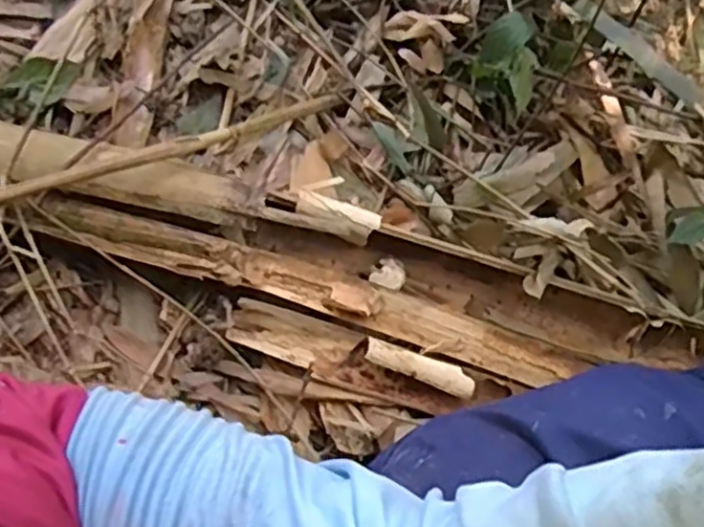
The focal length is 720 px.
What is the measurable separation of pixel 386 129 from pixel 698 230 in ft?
1.152

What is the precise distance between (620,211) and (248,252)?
1.520 feet

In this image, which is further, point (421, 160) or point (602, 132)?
point (602, 132)

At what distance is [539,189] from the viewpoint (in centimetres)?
79.4

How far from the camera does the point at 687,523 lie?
0.160 m

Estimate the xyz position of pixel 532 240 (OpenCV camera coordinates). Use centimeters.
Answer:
(17.9, -2.3, 71.5)

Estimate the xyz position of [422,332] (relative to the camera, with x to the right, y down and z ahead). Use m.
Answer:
(0.068, 0.066, 0.692)

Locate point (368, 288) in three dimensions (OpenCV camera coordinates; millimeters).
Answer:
(16, 24, 690)

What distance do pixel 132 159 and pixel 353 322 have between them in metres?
0.258

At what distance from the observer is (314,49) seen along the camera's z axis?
2.768 ft

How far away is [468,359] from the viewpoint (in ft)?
2.283

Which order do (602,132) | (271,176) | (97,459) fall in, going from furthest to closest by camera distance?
(602,132)
(271,176)
(97,459)

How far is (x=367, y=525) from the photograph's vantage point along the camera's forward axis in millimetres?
226

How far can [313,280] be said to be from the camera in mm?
689

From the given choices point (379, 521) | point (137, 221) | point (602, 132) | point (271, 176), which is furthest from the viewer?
point (602, 132)

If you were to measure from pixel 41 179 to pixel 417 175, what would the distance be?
37.2 cm

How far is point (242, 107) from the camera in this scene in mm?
813

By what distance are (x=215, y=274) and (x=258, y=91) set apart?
253 millimetres

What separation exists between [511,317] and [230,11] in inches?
19.12

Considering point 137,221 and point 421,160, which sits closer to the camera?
point 137,221

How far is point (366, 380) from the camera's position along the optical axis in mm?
675

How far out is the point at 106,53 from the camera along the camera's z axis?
32.31 inches
